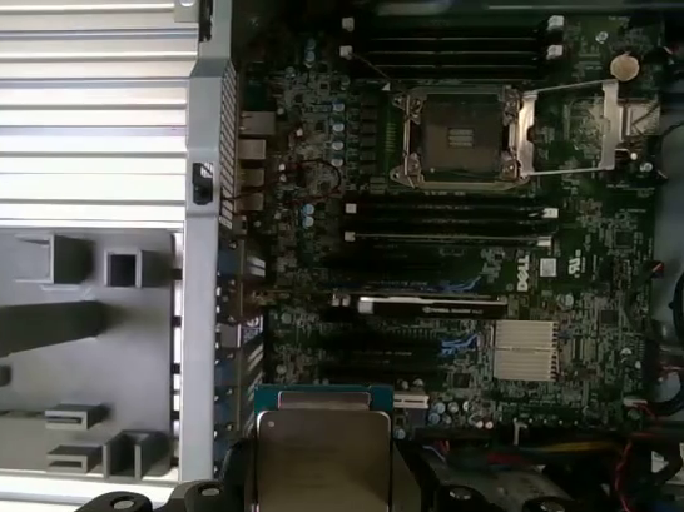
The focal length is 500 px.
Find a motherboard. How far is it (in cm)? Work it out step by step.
Pixel: (447, 200)
Opposite edges: (244, 225), (653, 225)
Span in pixels = 653 - 244 = 409 px
True span ~ 30.4 cm
Distance from the camera = focal length * true span / span in pixels = 500 * 30.4 / 409 = 37.2 cm
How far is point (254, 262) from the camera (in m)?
0.319
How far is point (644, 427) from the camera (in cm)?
37.0
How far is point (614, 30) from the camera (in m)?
0.360
